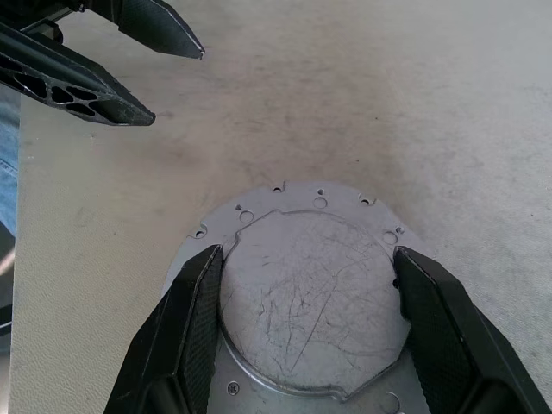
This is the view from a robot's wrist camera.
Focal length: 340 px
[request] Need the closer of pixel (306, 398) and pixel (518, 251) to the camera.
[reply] pixel (306, 398)
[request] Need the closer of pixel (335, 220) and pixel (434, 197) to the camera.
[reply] pixel (335, 220)
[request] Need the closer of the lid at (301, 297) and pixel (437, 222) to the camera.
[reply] the lid at (301, 297)
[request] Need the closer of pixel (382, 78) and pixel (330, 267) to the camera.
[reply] pixel (330, 267)
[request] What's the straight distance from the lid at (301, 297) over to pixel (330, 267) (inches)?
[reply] 0.5 inches
